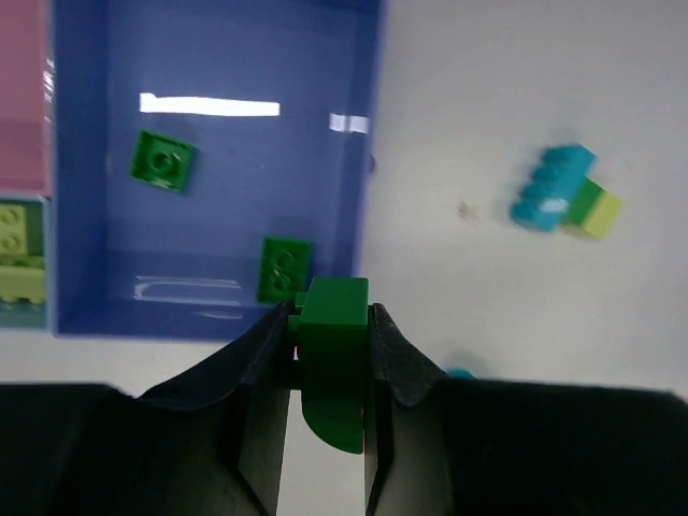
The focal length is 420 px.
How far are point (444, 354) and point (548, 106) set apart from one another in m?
0.208

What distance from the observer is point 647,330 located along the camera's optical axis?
0.366 metres

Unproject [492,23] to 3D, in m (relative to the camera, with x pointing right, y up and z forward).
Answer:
(0.110, 0.174, 0.299)

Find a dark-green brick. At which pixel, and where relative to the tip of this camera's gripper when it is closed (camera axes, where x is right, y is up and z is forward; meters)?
[334, 376], offset (0.004, -0.015, -0.028)

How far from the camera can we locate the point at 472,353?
34.6 centimetres

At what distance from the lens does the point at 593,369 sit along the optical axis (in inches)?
14.42

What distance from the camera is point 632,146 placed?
0.332m

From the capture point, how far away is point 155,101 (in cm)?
27.4

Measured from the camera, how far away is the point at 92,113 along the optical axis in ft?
0.814

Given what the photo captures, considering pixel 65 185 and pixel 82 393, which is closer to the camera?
pixel 82 393

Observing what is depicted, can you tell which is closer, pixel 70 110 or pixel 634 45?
pixel 70 110

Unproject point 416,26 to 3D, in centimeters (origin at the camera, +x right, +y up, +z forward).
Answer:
(5.4, 16.7, 29.2)

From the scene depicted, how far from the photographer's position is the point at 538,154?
32.2cm

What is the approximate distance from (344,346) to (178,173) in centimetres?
19.8

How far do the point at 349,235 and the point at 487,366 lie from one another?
0.182 meters

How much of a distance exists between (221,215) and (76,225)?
0.290ft

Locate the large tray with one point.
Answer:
(248, 65)

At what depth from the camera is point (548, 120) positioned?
318 millimetres
